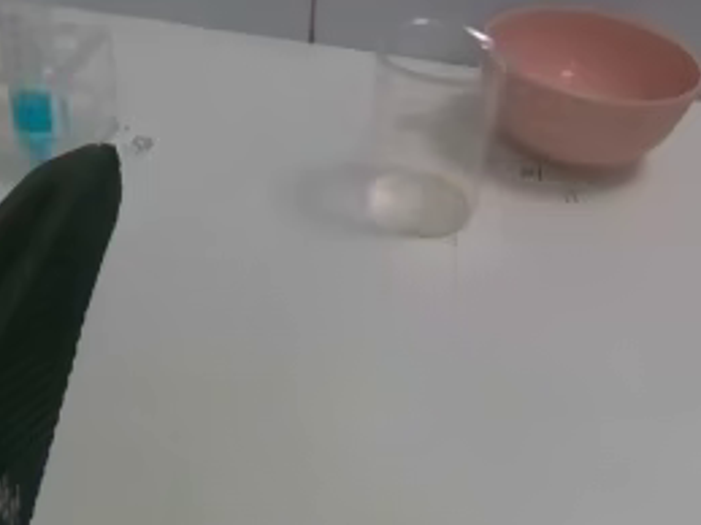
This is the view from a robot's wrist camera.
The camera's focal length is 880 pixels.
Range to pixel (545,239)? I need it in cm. 53.1 cm.
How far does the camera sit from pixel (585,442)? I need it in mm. 412 mm.
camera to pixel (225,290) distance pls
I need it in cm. 47.1 cm.
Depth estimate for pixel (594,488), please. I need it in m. 0.392 m.
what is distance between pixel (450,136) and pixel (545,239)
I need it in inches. 3.6 in.
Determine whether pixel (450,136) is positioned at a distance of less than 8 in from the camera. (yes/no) No.
